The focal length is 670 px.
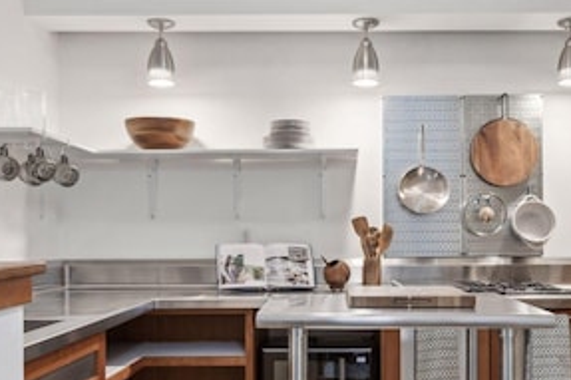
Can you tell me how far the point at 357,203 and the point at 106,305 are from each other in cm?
144

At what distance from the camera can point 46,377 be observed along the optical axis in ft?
6.12

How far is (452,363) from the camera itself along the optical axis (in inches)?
111

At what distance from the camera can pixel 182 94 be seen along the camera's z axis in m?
3.67

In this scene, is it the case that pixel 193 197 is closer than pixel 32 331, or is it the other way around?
pixel 32 331

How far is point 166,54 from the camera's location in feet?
11.0

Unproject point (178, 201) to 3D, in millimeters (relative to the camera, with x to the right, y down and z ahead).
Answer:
(-565, 72, 3636)

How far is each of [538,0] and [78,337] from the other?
2519 millimetres

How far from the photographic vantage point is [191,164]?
364 centimetres

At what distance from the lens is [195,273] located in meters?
3.55

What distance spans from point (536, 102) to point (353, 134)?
978 millimetres

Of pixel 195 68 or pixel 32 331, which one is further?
pixel 195 68

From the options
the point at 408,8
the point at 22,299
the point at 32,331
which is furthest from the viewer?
the point at 408,8

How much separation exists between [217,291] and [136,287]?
0.46 metres

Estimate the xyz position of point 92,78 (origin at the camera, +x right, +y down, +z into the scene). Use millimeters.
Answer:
(-1009, -576, 3696)

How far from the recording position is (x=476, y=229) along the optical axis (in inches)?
137

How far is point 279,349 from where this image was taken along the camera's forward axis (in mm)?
2942

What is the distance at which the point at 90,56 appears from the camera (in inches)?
146

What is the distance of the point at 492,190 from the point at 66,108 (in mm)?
2288

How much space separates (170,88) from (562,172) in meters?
2.11

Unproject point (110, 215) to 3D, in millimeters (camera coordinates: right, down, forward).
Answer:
(-924, 146, 3651)

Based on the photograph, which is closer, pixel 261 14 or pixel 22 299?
pixel 22 299

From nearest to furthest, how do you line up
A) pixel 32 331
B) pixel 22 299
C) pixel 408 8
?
pixel 22 299 < pixel 32 331 < pixel 408 8
